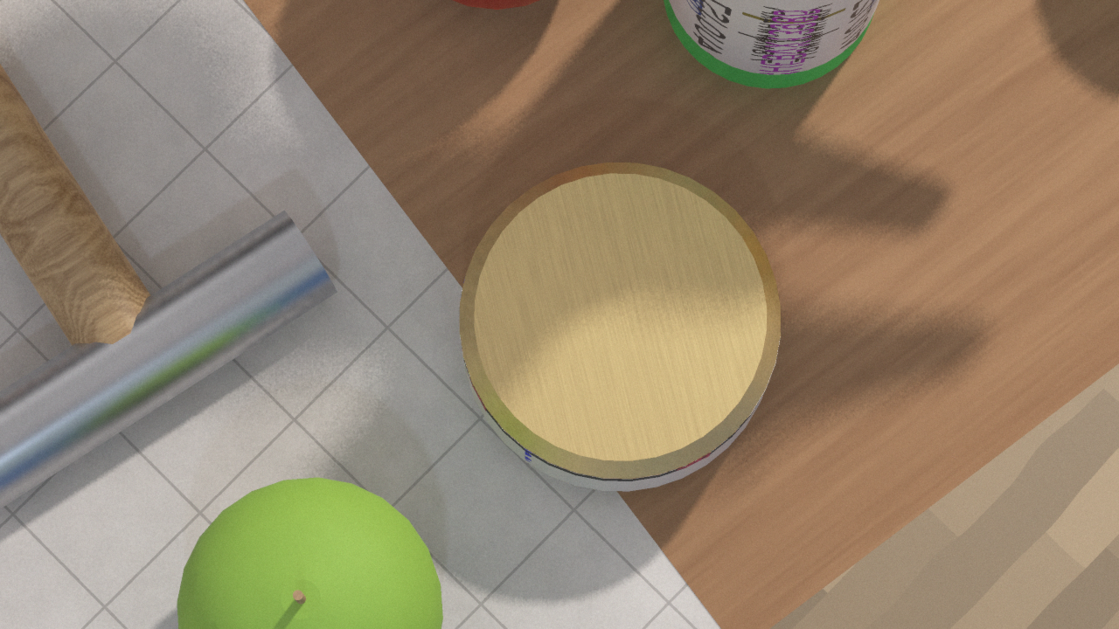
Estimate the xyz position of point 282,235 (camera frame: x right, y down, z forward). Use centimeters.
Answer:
(-7.4, -2.1, 81.9)

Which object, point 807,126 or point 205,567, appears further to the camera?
point 807,126

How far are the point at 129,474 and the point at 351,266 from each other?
0.083 metres

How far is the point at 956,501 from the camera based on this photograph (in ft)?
4.796

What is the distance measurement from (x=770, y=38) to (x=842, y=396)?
0.103 m

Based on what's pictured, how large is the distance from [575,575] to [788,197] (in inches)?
4.72

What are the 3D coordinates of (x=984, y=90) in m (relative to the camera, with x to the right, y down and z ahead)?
(0.118, -0.062, 0.853)

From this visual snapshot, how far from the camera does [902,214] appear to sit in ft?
2.776

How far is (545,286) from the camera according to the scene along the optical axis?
2.645 feet

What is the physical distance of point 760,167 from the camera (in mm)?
848

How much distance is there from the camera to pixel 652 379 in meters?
0.802

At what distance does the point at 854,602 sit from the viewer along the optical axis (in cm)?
145.3

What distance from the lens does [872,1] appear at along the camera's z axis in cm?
80.9

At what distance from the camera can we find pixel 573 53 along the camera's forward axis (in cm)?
85.4

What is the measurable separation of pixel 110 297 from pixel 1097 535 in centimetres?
75.3

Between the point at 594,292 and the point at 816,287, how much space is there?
0.071 meters

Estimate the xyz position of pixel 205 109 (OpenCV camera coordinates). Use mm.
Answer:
(-98, -57, 851)

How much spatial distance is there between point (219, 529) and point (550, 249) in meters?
0.114

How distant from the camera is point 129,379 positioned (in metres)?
0.812
